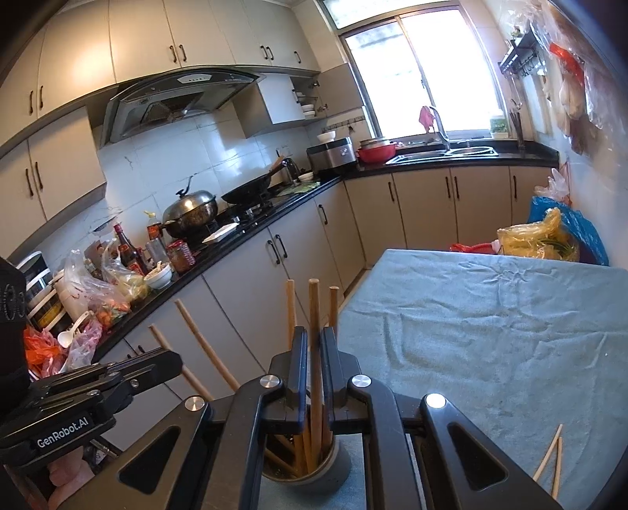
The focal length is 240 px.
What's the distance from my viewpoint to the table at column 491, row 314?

approximately 305 millimeters

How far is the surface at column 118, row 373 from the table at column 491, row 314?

approximately 454 millimeters

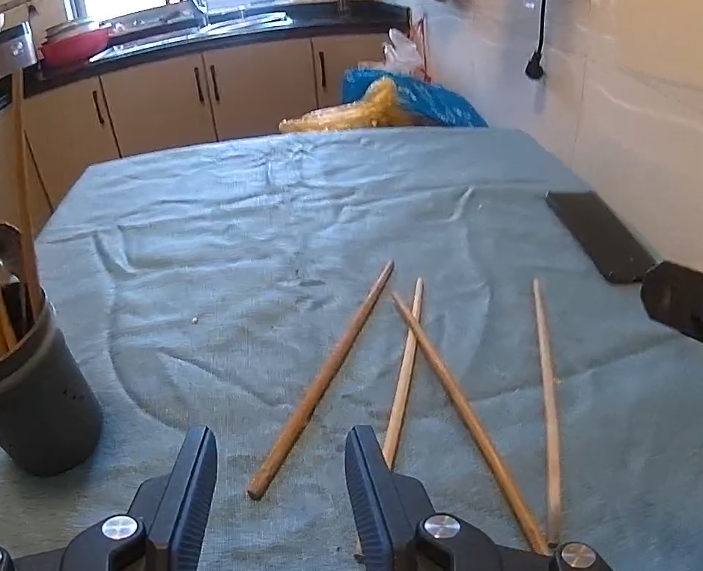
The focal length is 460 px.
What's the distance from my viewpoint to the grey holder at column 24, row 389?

approximately 188 millimeters

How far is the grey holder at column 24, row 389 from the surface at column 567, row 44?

approximately 853 millimeters

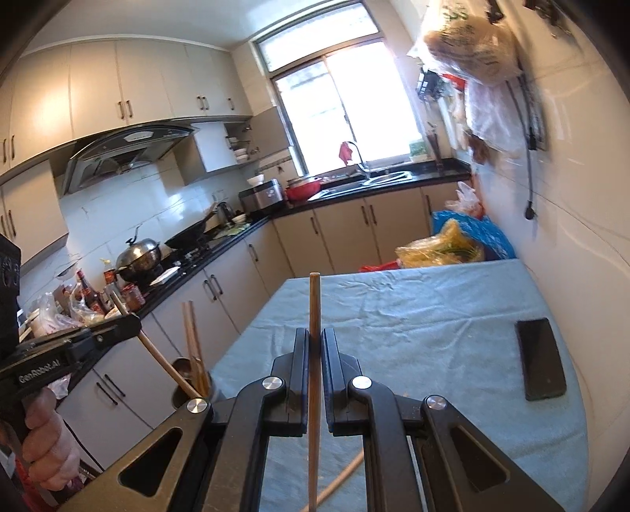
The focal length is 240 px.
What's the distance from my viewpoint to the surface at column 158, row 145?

approximately 1133 millimeters

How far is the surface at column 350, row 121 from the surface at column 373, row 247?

approximately 1124 millimeters

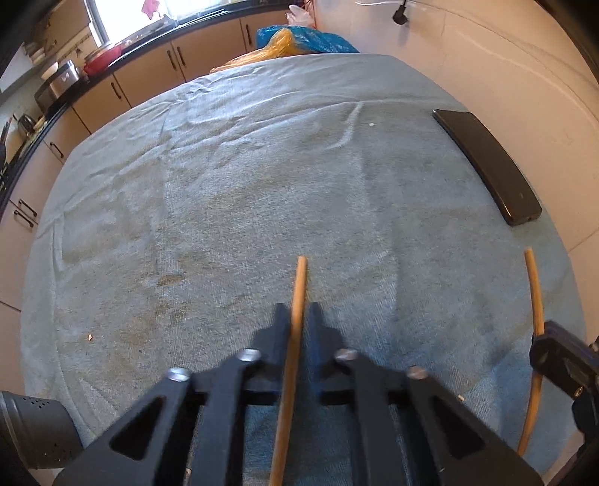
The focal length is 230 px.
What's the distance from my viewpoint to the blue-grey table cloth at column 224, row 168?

approximately 178 millimeters

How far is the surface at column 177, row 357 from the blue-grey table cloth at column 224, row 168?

approximately 150 millimeters

